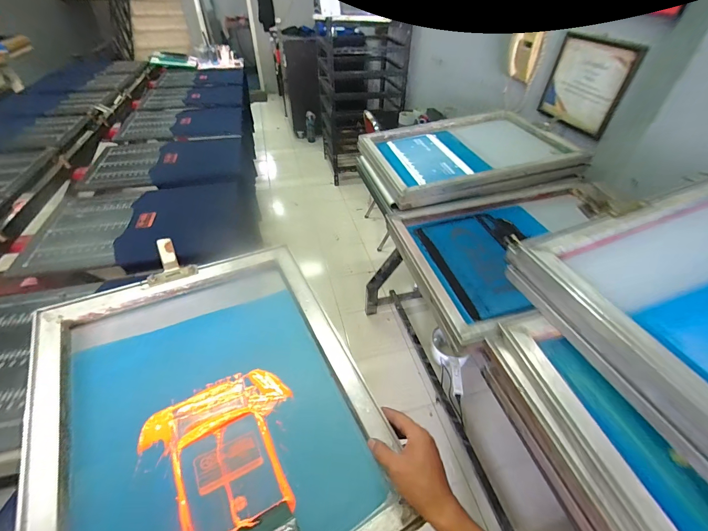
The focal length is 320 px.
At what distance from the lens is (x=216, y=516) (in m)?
0.38

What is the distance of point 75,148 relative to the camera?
1335 millimetres

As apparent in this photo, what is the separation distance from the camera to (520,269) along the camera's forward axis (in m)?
0.57

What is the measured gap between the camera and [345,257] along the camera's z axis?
208.6 centimetres

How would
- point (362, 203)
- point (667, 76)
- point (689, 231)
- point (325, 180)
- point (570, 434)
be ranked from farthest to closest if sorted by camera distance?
point (325, 180) → point (362, 203) → point (667, 76) → point (689, 231) → point (570, 434)

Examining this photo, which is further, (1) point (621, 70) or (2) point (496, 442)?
(2) point (496, 442)

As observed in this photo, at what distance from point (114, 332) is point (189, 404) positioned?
7.58 inches

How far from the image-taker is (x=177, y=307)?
57.4 cm

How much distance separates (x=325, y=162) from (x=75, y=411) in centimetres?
262.9

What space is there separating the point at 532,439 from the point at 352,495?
1.036 ft

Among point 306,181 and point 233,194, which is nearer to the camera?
point 233,194

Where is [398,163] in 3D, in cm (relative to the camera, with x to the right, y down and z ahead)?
(15.3, -34.9, 109.1)

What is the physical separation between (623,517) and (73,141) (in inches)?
78.56

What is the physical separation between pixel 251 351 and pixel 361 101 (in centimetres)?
259.8

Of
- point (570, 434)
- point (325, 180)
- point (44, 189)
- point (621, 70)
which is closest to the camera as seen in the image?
point (570, 434)

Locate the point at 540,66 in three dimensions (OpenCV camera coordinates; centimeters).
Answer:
(70.7, -75.4, 121.1)

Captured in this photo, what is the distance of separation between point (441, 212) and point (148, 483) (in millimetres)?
871

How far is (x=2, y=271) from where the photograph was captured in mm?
883

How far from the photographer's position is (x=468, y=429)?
4.521 ft

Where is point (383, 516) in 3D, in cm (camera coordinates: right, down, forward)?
(3.6, 30.2, 38.6)

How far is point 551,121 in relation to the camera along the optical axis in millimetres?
1152

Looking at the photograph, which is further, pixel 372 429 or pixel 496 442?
pixel 496 442

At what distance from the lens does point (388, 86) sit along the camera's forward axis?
252.5cm
